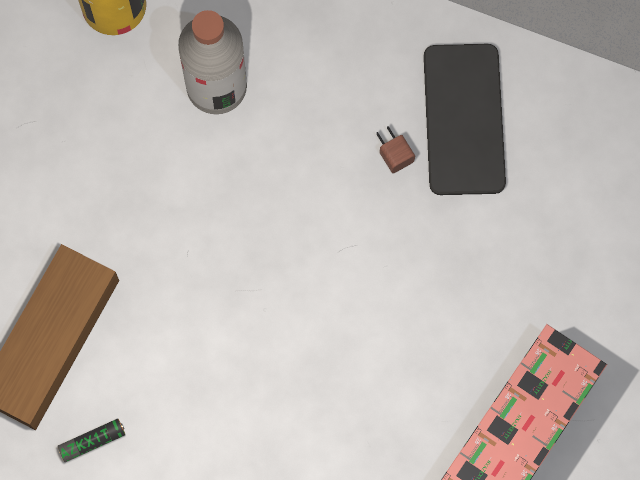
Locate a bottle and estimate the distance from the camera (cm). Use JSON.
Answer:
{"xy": [213, 63], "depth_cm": 174.3}

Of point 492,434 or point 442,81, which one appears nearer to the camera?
point 492,434

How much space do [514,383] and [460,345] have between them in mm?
101

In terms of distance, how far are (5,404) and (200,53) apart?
0.388 metres

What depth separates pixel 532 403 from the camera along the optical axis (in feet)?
5.637

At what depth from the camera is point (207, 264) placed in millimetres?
1827

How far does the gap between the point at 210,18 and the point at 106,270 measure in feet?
0.894

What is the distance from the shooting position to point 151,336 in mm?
1808

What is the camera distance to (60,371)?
1.763 m

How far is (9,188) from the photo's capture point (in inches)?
72.69

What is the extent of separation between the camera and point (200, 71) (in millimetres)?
1751

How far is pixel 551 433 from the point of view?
67.36 inches

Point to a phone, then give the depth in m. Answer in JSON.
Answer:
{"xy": [464, 119], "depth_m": 1.859}

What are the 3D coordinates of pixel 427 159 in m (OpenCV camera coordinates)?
(0.110, -0.083, 1.857)

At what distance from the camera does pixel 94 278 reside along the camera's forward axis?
1.783m

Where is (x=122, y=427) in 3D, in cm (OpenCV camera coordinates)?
(-19.4, 18.4, 177.3)

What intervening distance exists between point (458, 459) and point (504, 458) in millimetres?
43
